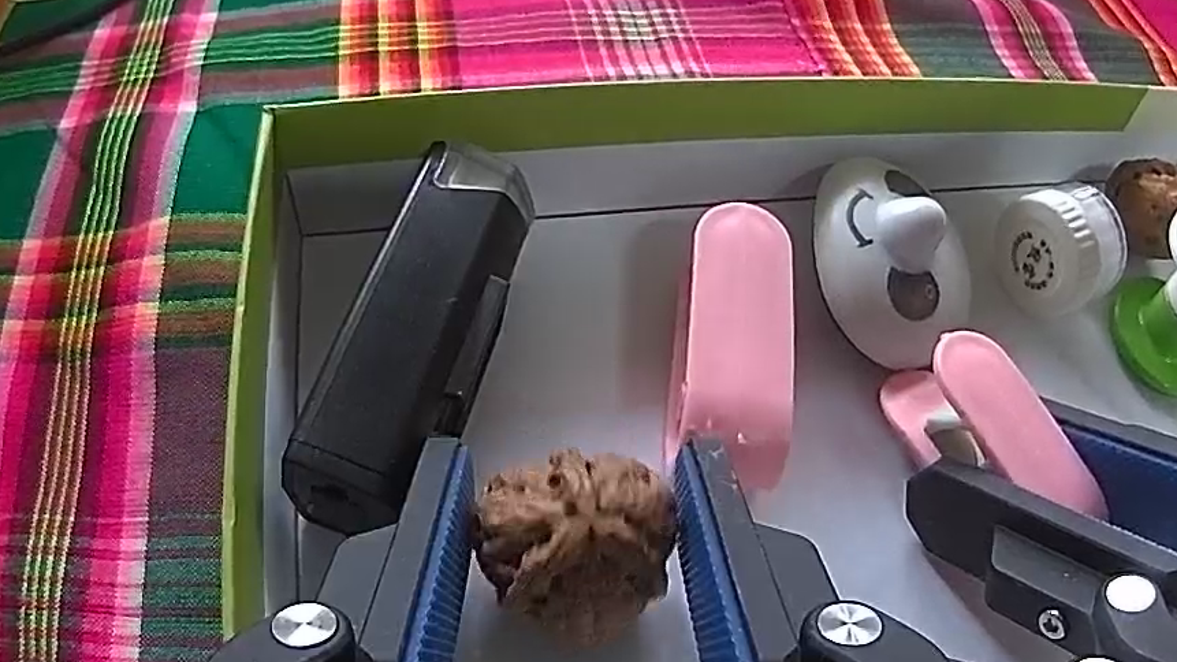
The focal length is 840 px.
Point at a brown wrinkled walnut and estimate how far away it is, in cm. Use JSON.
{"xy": [574, 532], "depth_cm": 10.0}
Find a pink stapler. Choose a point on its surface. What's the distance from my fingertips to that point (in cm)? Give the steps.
Where the fingertips would meet: pixel (569, 469), depth ≈ 13.1 cm
Pink stapler: pixel (734, 311), depth ≈ 13.5 cm
Ahead = object depth - fingertip depth = 13.5 - 13.1 = 0.4 cm
Right of the fingertips ≈ 2.7 cm
Down from the fingertips ≈ -2.5 cm
Straight-line distance = sqrt(ahead^2 + right^2 + down^2) = sqrt(0.4^2 + 2.7^2 + (-2.5)^2) = 3.7 cm
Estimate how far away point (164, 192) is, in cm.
17.2
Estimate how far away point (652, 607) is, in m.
0.126
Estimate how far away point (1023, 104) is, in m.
0.171
